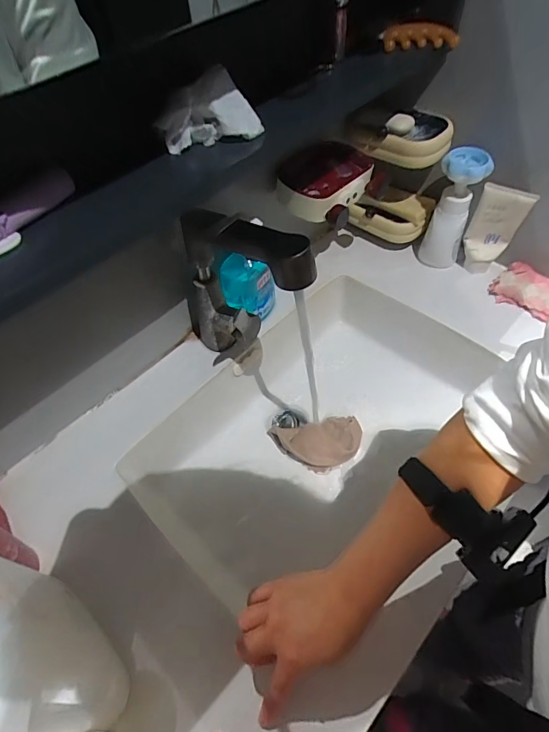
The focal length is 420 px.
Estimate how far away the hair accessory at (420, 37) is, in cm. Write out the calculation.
Opposite edges: (381, 38), (459, 35)
Real size: about 10.2 cm
Size in pixels = sqrt((459 - 381)^2 + (38 - 35)^2) = 78 px
Depth = focal length * real size / size in pixels = 420 * 10.2 / 78 = 54.9 cm
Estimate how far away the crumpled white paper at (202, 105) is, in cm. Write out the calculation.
Opposite edges: (168, 152), (246, 99)
Real size: about 9.4 cm
Size in pixels = sqrt((246 - 168)^2 + (152 - 99)^2) = 94 px
Depth = focal length * real size / size in pixels = 420 * 9.4 / 94 = 42.0 cm
